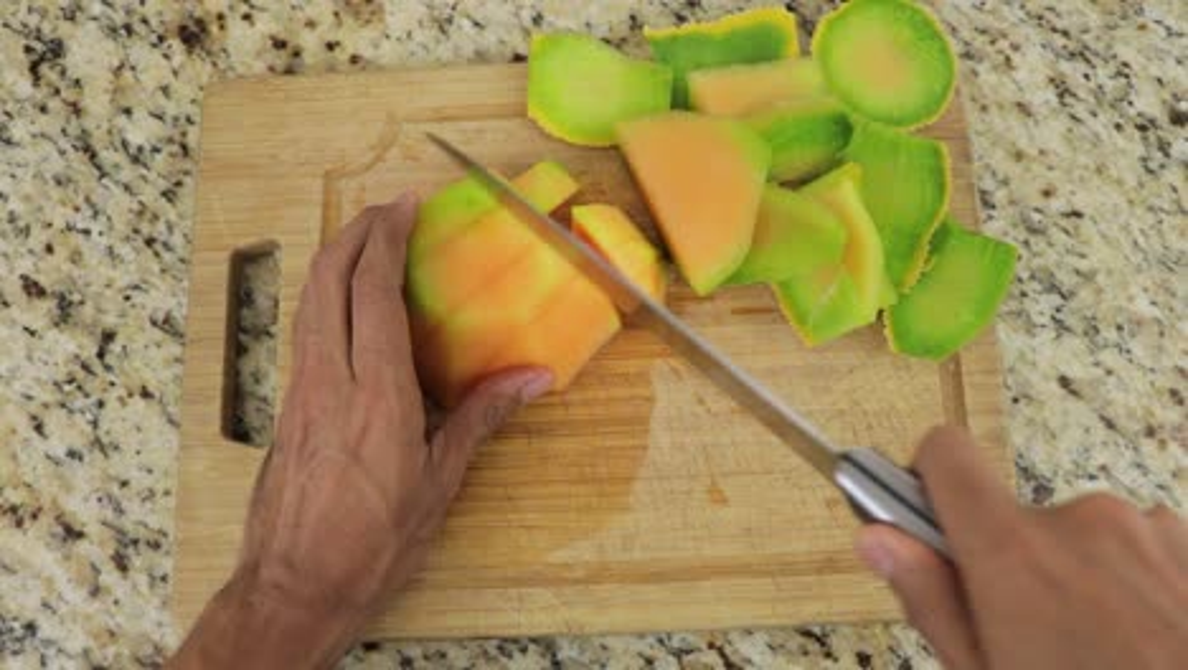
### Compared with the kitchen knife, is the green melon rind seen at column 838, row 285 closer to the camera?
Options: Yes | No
No

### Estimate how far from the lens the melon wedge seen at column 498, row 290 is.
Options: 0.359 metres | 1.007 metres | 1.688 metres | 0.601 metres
1.007 metres

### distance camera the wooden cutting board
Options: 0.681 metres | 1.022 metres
1.022 metres

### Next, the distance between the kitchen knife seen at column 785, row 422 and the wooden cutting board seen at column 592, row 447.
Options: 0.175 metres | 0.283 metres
0.175 metres

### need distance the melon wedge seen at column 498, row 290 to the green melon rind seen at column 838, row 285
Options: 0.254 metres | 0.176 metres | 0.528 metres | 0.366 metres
0.176 metres

